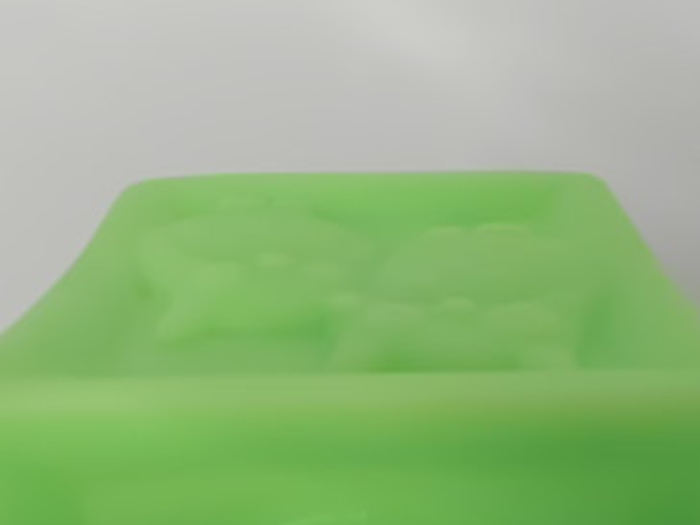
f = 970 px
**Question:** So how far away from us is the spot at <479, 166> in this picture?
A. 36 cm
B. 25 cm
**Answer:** B

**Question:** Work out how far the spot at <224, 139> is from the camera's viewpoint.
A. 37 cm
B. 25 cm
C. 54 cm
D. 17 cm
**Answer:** B

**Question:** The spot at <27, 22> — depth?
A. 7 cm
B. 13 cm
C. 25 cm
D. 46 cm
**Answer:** C

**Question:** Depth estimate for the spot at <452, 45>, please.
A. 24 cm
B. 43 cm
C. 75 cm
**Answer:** A

